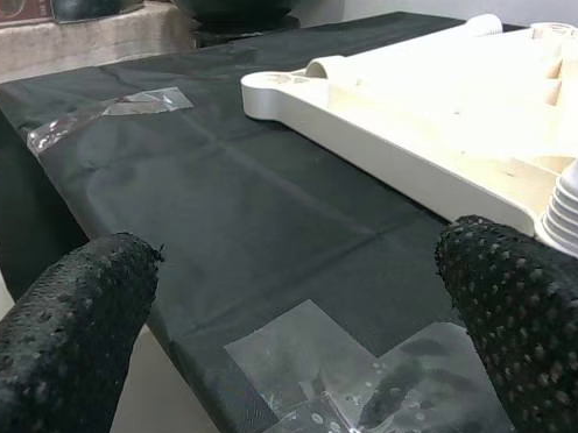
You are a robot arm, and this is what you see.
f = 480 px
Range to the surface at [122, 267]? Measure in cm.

8.4

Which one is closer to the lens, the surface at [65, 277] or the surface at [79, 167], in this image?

surface at [65, 277]

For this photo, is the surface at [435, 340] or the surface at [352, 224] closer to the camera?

surface at [435, 340]

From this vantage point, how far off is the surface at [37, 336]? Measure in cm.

6.2

